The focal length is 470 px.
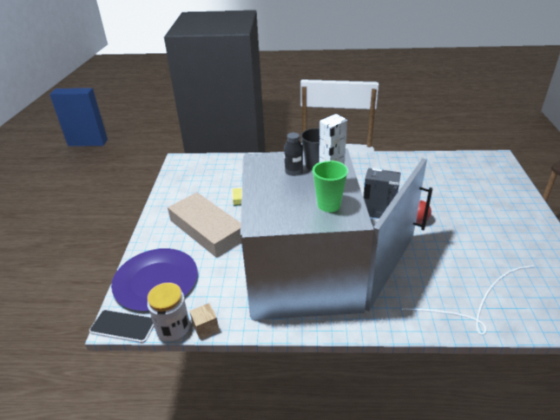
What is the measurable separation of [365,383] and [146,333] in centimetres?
121.2

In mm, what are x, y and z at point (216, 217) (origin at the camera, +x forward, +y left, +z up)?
(1446, 195, -23)

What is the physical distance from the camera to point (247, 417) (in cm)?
195.3

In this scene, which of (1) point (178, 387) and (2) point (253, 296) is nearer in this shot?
(2) point (253, 296)

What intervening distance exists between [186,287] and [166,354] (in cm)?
106.9

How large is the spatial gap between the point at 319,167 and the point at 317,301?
339 millimetres

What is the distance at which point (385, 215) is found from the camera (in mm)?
1071

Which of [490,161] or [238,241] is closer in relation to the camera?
[238,241]

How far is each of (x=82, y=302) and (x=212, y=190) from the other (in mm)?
1270

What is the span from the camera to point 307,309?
1.19 m

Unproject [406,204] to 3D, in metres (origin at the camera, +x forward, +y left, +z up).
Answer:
(1.203, -0.327, 0.015)

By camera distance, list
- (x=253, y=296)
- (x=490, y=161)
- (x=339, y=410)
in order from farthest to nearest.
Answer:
(x=339, y=410), (x=490, y=161), (x=253, y=296)

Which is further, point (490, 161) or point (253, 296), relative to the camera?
point (490, 161)

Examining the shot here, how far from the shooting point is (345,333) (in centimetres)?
116.1

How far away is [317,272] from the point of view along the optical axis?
3.639ft

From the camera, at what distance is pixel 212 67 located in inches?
96.47

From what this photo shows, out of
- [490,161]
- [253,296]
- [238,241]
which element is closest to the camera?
[253,296]

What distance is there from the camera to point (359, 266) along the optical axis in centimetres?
110.3

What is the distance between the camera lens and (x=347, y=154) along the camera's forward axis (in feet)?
4.21

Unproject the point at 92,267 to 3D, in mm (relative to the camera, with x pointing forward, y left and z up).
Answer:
(2677, 1065, -328)

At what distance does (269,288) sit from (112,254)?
1.88 metres

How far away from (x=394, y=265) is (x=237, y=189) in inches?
23.42

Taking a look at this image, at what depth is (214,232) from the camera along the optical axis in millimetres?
1389
